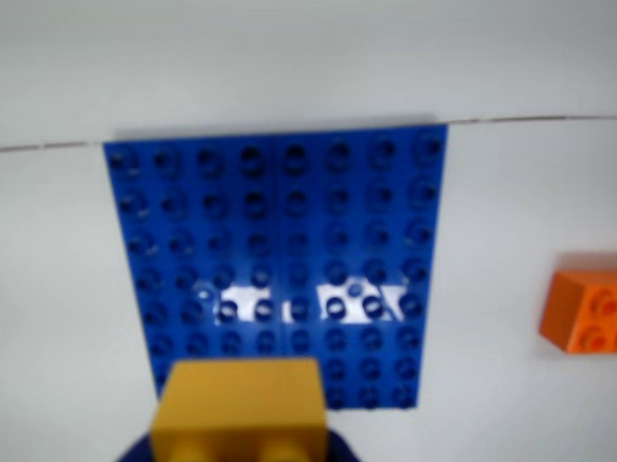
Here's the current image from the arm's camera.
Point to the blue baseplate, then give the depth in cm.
column 286, row 244, 28.8 cm
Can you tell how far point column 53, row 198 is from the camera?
28.2 cm
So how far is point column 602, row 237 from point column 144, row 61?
16.5 cm
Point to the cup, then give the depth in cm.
no cup in view
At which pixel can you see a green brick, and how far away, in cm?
not visible
